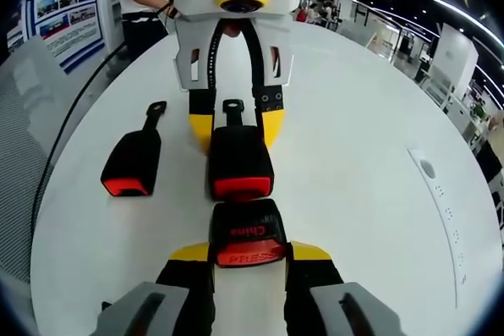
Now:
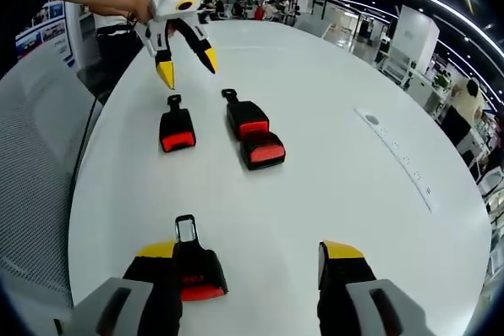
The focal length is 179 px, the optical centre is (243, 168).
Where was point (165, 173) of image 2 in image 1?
[111, 232]
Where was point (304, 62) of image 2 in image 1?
[348, 72]
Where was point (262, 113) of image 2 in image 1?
[269, 161]
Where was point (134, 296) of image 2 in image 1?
on the gripper
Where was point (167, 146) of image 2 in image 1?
[117, 193]
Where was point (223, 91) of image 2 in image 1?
[227, 104]
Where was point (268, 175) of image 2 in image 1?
[252, 279]
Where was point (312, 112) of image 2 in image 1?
[355, 154]
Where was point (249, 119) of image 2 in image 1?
[240, 172]
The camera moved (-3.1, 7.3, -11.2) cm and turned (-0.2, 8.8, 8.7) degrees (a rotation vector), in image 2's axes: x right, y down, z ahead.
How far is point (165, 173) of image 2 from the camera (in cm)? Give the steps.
Match in image 1: (111, 232)
Lens distortion: too large to triangulate
Depth ≈ 22.1 cm
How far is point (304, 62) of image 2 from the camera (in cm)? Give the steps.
Match in image 1: (348, 72)
Lens distortion: too large to triangulate
Depth ≈ 51.7 cm
